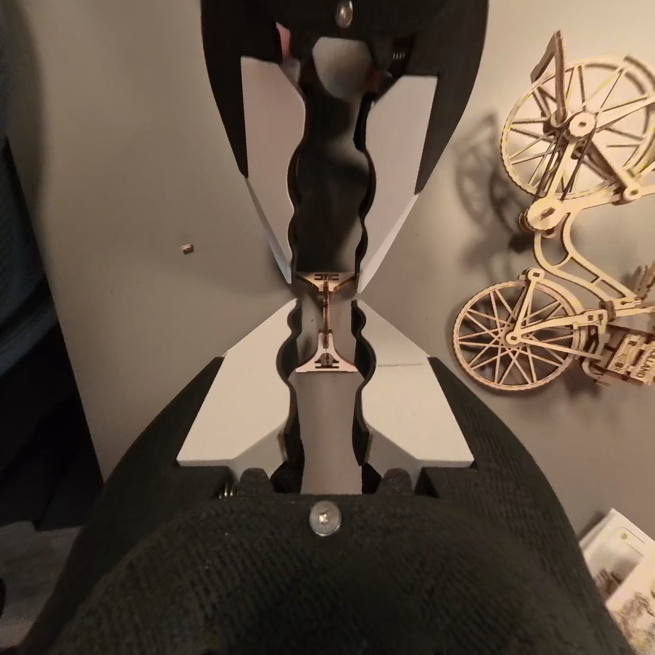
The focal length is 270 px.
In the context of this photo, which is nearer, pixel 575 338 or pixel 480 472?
pixel 480 472

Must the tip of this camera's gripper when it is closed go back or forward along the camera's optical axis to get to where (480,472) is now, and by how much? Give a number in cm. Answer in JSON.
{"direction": "back", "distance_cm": 9.2}

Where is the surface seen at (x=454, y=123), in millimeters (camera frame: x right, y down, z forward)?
(50, -80, 108)

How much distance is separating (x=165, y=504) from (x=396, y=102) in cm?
14.4

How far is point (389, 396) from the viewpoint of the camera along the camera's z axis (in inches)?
3.14

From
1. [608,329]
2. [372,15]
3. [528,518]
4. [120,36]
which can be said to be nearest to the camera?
[528,518]

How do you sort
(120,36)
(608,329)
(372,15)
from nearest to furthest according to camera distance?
(372,15) → (608,329) → (120,36)

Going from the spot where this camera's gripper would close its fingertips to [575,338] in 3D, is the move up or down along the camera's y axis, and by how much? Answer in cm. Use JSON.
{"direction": "down", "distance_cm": 2.0}

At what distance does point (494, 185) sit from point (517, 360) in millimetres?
112

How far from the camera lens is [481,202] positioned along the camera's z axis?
0.175 m

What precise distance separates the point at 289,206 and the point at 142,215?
111 mm

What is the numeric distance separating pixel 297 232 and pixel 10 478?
1.099ft

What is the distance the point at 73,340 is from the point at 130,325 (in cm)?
3.8

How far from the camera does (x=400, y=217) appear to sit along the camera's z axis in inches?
5.24

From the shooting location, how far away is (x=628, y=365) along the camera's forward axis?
0.454 feet

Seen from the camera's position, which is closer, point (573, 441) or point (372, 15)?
point (372, 15)

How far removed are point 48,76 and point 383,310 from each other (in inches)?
10.28

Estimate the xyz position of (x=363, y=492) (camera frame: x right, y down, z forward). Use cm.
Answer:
(2.4, 10.8, 17.9)

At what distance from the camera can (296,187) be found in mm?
140

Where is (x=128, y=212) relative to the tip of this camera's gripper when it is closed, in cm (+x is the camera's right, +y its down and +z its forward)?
(-12.8, -6.0, 2.4)

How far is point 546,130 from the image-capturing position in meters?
0.148

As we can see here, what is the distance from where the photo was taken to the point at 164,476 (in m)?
0.061

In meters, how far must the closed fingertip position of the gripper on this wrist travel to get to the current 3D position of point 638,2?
0.270

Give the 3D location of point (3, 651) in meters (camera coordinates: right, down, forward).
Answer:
(-0.311, 0.312, 0.264)

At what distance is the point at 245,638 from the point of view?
3.8 centimetres

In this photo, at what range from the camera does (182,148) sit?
0.176 metres

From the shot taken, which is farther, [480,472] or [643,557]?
[643,557]
